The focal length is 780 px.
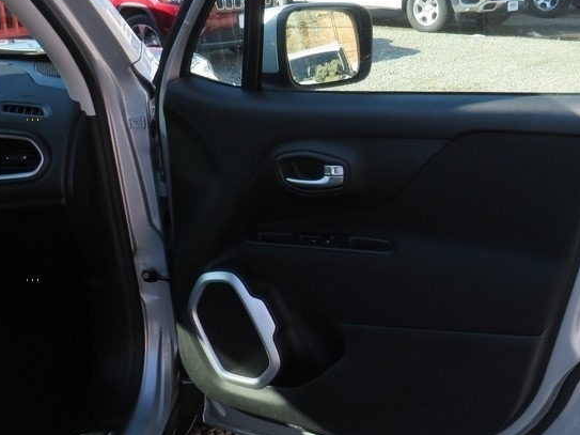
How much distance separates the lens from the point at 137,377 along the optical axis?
220 cm

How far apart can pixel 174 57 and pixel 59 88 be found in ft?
1.48

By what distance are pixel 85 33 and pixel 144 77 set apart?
0.80ft

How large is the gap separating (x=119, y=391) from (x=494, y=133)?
124cm

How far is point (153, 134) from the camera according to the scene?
2.11 m

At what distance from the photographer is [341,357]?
6.10ft

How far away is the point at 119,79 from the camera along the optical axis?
2037mm

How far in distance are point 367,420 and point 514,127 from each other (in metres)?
0.75

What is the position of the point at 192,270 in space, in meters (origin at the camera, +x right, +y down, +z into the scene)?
(-0.24, 0.13, 2.02)

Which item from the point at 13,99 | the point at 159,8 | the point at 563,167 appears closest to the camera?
the point at 563,167

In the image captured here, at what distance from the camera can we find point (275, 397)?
6.34 ft

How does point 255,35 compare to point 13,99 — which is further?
point 13,99

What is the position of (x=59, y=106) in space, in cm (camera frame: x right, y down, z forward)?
(-66, -32, 228)

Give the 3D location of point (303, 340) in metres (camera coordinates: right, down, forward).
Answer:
(0.04, 0.29, 1.90)

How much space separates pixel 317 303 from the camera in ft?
6.13

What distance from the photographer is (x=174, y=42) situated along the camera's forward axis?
207cm

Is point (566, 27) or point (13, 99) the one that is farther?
point (13, 99)

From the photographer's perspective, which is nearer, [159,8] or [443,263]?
[443,263]

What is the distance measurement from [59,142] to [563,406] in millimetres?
1478

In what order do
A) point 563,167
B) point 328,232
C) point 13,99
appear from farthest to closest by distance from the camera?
point 13,99 > point 328,232 > point 563,167

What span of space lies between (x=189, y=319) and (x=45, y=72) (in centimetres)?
94

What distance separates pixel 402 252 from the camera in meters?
1.77

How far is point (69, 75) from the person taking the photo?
2.00 meters
